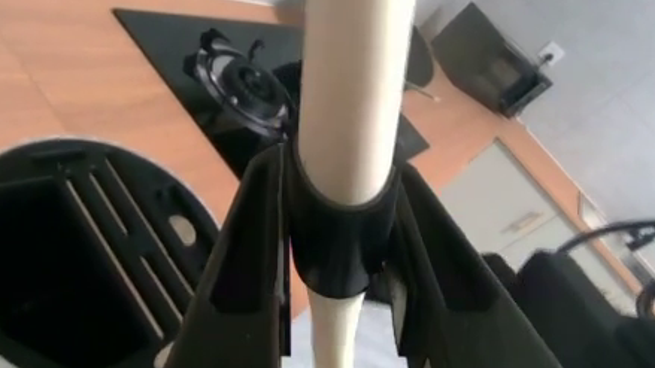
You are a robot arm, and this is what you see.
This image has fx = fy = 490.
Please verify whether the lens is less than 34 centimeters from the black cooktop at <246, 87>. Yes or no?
no
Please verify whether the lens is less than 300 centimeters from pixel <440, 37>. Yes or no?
yes
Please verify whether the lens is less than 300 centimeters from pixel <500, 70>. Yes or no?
yes
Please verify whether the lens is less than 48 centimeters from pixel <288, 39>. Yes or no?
no
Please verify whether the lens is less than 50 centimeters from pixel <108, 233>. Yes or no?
yes
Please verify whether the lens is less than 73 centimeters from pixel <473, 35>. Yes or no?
no
